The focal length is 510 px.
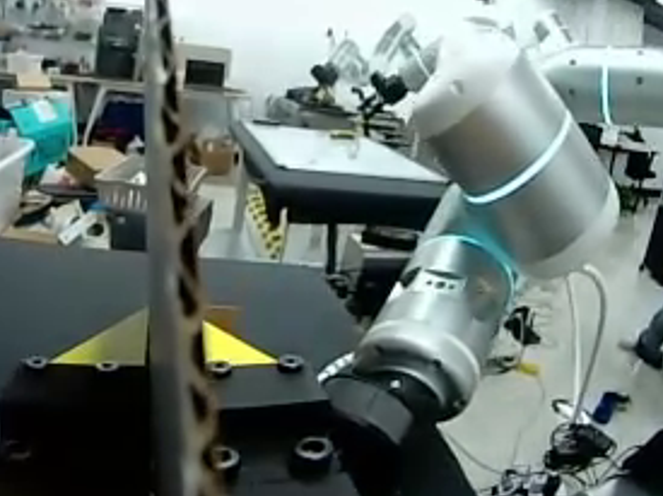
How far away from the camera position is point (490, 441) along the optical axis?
161.7 cm

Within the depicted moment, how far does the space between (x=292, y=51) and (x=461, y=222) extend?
4.688m

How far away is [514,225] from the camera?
0.402 meters

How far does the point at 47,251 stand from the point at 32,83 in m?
3.679

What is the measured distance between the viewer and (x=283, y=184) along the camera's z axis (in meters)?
1.321

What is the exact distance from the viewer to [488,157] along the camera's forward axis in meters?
0.384

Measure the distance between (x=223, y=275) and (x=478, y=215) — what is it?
39.7cm

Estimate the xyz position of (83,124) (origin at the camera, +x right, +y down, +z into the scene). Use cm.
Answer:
(-208.5, -102.5, 383.9)

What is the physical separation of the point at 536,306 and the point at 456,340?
2709 millimetres

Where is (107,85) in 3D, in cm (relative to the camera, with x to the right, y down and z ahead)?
(-184.7, -134.3, 377.8)

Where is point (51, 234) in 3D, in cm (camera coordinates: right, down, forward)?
(-73.7, -1.4, 121.7)

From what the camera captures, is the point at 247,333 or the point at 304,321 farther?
the point at 304,321

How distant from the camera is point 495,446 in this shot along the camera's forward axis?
1.594 metres

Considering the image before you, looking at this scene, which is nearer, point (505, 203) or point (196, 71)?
point (505, 203)

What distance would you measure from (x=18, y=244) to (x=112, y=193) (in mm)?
583

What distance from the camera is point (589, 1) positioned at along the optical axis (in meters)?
5.649

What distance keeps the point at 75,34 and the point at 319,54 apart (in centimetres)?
240.8

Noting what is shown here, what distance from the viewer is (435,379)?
13.41 inches

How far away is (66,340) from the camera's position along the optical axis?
0.456 meters

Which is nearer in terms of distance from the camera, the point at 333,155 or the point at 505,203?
the point at 505,203

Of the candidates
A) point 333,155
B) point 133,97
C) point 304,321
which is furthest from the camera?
point 133,97

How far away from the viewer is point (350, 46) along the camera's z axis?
2143 mm

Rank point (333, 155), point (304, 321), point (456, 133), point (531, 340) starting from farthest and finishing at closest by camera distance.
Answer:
point (531, 340), point (333, 155), point (304, 321), point (456, 133)
